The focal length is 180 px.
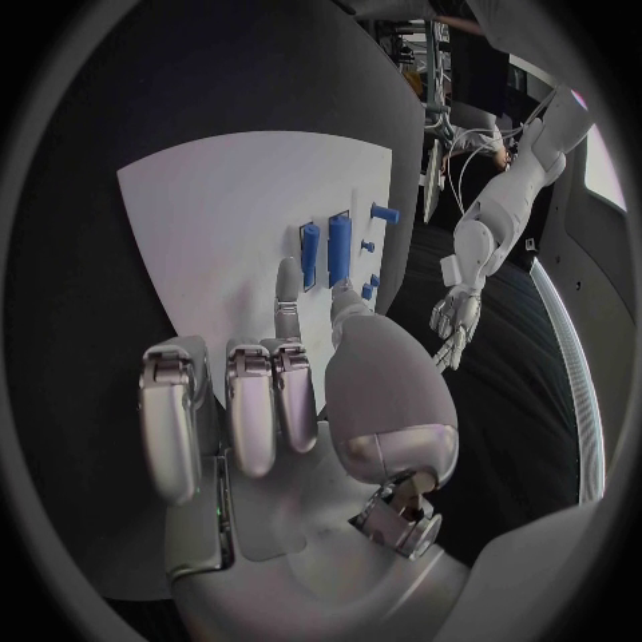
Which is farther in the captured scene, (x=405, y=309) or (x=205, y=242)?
(x=405, y=309)

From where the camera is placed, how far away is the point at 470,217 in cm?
25.1

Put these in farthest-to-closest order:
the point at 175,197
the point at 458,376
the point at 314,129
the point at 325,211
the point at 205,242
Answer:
the point at 458,376 > the point at 325,211 > the point at 314,129 > the point at 205,242 > the point at 175,197

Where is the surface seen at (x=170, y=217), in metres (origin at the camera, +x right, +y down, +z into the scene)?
(-0.083, -0.048, 0.076)

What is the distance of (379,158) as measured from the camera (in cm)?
24.0

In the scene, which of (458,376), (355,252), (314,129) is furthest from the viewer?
(458,376)

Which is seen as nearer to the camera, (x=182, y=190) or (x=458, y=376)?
(x=182, y=190)

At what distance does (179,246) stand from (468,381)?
1182 mm

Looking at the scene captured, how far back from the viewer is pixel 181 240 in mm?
85

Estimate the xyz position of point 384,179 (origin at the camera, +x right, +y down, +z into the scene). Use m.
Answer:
(0.124, -0.206, 0.275)

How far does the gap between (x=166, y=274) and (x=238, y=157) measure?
0.252ft

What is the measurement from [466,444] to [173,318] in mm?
1005

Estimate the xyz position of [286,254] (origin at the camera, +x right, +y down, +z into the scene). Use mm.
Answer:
(-27, -49, 159)

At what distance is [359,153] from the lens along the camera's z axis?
195mm

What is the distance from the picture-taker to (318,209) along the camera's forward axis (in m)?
0.172

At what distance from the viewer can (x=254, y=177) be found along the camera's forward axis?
110mm

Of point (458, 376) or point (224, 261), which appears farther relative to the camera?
point (458, 376)

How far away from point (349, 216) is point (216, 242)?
0.173m

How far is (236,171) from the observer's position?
98 mm

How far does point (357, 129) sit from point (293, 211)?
150 mm

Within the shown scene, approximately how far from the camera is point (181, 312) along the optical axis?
0.320ft

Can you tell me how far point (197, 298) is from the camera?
0.105m

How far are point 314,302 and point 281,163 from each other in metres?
0.133
